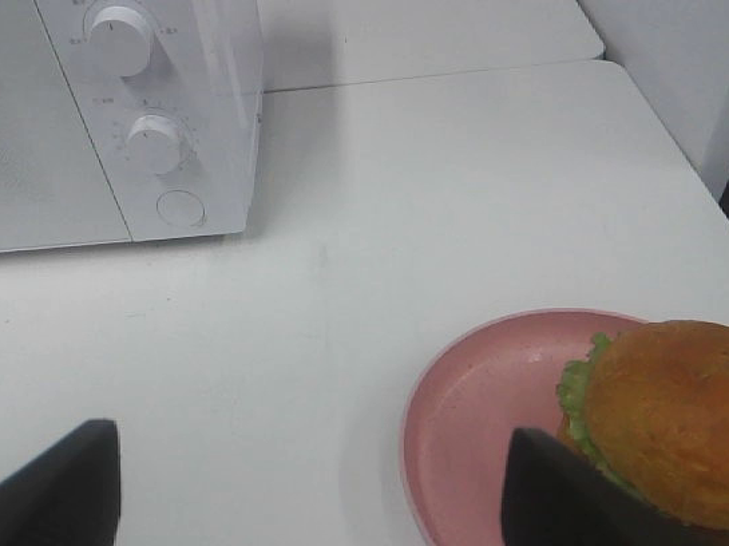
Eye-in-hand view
For a straight-on approach to the round button at [122, 34], what lateral and vertical repositioning does the gripper need first? Roughly is fine.
Move 0.11 m left and 0.08 m up.

How far does the burger sit to either side of the jaws? Roughly is fine.
Roughly 0.14 m right for the burger.

Is the pink plate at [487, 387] further left than the gripper is?
No.

Along the line the hand is pointing, how far ahead of the fingertips does the round button at [122, 34] lie? Roughly is fine.
0.32 m ahead.

After going 0.64 m forward, am I still short of the pink plate?
No.

